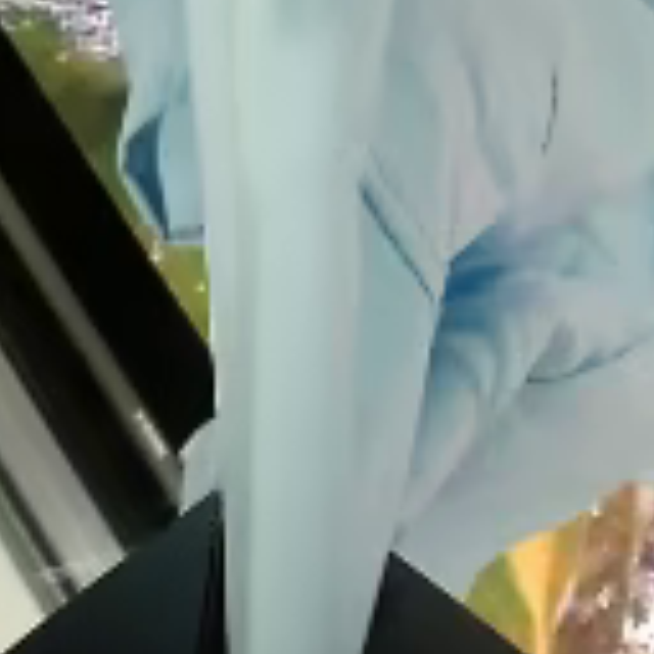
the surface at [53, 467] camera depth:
50.8 centimetres
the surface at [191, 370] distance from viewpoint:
51.1 centimetres
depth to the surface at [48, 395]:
51.1 centimetres
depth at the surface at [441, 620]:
12.6 centimetres
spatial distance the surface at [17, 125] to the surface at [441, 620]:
43.5 centimetres
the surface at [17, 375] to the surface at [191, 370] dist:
7.9 centimetres
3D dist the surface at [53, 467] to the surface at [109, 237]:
10.5 centimetres
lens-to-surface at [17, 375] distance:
51.2 centimetres
